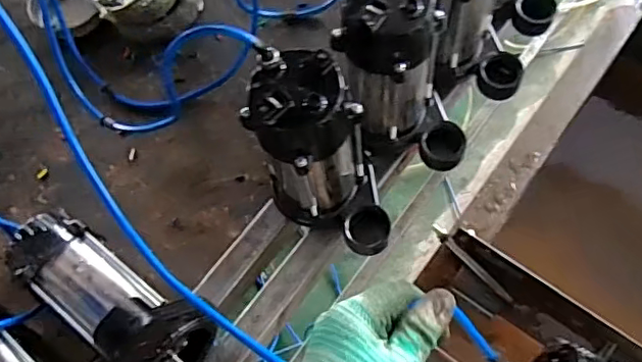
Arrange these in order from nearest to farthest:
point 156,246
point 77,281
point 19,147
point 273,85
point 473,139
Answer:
point 273,85 < point 77,281 < point 156,246 < point 19,147 < point 473,139

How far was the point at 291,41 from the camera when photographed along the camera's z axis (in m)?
0.83

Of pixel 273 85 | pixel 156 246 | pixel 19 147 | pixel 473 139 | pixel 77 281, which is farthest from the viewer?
pixel 473 139

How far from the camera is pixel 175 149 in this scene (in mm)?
778

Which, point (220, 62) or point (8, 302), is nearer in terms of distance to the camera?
point (8, 302)

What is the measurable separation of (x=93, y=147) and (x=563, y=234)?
67.8 cm

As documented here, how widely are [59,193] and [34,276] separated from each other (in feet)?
0.56

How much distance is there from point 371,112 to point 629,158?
512mm

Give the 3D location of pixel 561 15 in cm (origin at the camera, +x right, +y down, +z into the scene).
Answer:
(62.1, -42.6, 147.6)

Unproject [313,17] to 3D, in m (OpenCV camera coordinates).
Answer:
(-0.010, -0.232, 0.832)

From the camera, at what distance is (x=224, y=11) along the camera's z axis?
852mm

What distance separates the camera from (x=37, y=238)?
0.64 metres

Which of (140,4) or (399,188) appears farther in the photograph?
(399,188)

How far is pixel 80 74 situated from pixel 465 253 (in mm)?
541

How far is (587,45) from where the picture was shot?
2.574 ft

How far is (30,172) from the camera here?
0.78m

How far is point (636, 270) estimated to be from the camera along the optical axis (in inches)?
31.74

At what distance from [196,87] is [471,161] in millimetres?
911

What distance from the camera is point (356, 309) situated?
14.27 inches

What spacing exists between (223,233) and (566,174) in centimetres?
55.0

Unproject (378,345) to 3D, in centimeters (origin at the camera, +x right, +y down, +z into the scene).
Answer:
(3.5, 10.1, 35.1)

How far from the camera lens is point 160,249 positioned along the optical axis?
2.345 feet

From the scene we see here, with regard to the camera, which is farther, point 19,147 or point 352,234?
point 19,147
